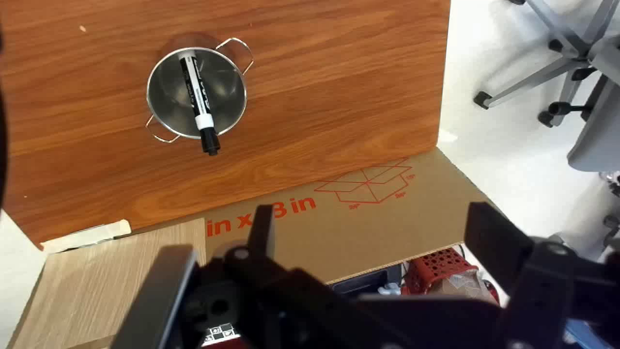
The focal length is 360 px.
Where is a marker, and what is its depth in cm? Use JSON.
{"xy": [194, 85], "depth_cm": 35.6}
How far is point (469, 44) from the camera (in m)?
1.250
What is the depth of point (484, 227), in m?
0.143
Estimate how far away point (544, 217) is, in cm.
191.9
